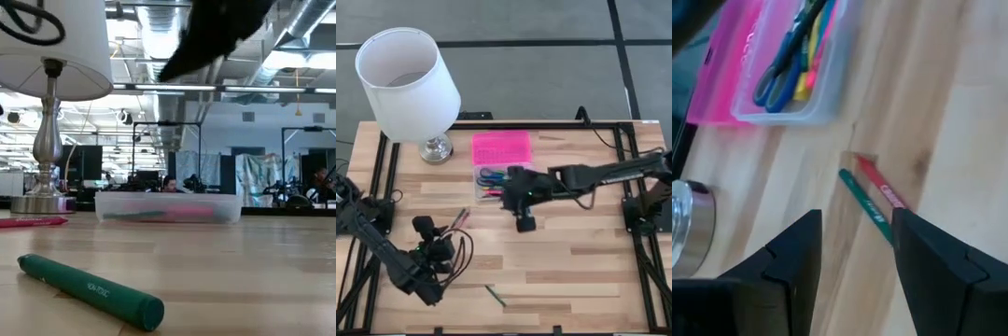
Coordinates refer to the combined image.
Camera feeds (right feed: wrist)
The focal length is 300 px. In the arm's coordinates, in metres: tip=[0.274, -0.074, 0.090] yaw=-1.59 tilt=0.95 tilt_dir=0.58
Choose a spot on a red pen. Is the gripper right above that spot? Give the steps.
Red pen: at (877, 183)
Spot straight below the gripper: (953, 253)
Error right in the image ~ -0.049 m
Error up in the image ~ 0.057 m
Image right, in the arm's axes = (cos(yaw), sin(yaw)) = (cos(-1.59), sin(-1.59)) = (-0.019, -1.000)
Image up, in the arm's axes = (-sin(yaw), cos(yaw)) = (1.000, -0.019)
Move = error right * image right + error up * image up = -0.049 * (-0.019, -1.000) + 0.057 * (1.000, -0.019) = (0.058, 0.048) m
Goal = tip + move = (0.274, -0.074) + (0.058, 0.048) = (0.332, -0.026) m
Distance to move = sqrt(0.058**2 + 0.048**2) = 0.075 m
Lined up (within 0.02 m)? 0.075 >= 0.02, so no
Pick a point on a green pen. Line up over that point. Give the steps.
Green pen: at (865, 204)
Spot straight below the gripper: (953, 253)
Error right in the image ~ -0.061 m
Error up in the image ~ 0.042 m
Image right, in the arm's axes = (cos(yaw), sin(yaw)) = (cos(-1.59), sin(-1.59)) = (-0.019, -1.000)
Image up, in the arm's axes = (-sin(yaw), cos(yaw)) = (1.000, -0.019)
Move = error right * image right + error up * image up = -0.061 * (-0.019, -1.000) + 0.042 * (1.000, -0.019) = (0.043, 0.060) m
Goal = tip + move = (0.274, -0.074) + (0.043, 0.060) = (0.317, -0.014) m
Distance to move = sqrt(0.043**2 + 0.060**2) = 0.074 m
Lined up before the move (within 0.02 m)? 0.074 >= 0.02, so no
